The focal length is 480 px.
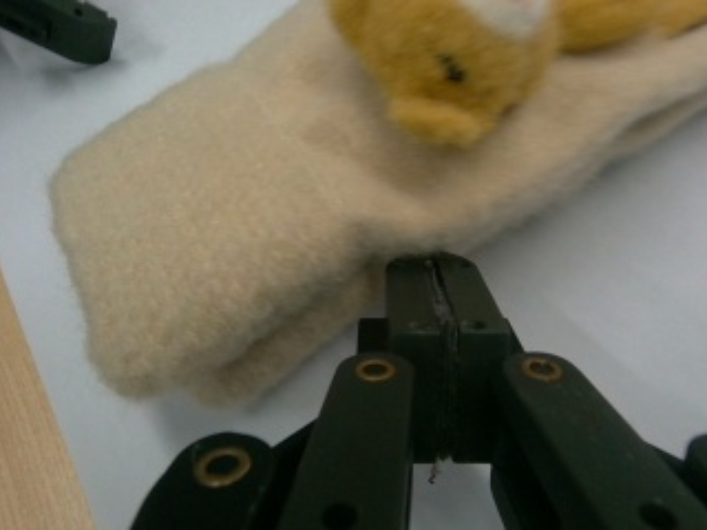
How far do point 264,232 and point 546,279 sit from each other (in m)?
0.071

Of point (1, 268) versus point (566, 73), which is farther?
point (1, 268)

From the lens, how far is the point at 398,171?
0.115 m

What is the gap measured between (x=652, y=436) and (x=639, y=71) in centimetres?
8.8

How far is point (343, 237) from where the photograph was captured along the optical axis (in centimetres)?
10.3

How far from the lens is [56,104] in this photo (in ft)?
0.624

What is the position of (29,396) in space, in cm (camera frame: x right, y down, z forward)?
(-8.9, 3.6, 13.8)

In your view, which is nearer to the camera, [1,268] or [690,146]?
[690,146]

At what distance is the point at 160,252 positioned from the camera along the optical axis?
0.370 ft

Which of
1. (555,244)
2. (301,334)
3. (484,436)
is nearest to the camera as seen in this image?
(484,436)

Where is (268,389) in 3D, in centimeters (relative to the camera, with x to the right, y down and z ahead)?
(-1.9, 2.8, 10.8)

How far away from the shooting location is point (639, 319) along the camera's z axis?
110mm

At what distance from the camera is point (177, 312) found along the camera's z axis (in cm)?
10.6

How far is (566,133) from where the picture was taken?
11.3 centimetres

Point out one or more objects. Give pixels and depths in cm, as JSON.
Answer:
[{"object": "cream glove", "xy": [252, 210], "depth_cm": 11.3}]

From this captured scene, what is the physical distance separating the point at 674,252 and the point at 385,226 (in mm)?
77

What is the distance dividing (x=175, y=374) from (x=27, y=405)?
0.061 meters

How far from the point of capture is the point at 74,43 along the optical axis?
17.9 centimetres
